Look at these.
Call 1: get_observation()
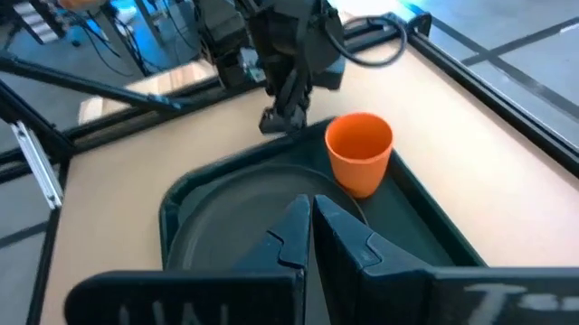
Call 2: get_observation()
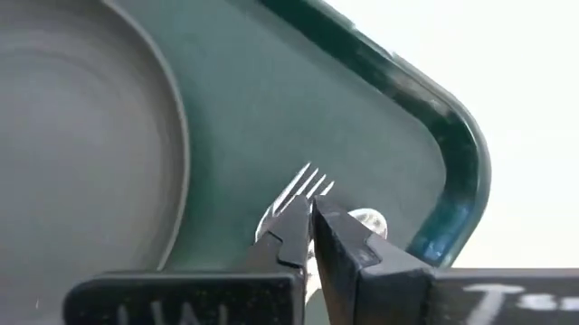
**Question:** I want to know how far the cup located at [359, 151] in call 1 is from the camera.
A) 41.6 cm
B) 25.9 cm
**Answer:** A)

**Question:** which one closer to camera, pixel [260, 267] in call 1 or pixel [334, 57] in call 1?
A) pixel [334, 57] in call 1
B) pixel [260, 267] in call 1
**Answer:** B)

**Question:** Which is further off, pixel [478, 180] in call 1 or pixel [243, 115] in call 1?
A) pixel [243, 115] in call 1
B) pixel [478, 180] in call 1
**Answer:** A)

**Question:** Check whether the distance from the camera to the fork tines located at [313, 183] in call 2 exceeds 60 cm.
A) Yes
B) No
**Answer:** B)

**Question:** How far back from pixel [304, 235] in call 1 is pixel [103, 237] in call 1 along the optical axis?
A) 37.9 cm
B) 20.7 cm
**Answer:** A)

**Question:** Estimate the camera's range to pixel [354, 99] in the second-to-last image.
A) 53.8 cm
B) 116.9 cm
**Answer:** A)

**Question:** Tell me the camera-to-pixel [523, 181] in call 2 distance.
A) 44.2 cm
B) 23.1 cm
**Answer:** B)

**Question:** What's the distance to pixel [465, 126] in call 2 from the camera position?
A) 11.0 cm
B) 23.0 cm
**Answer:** B)

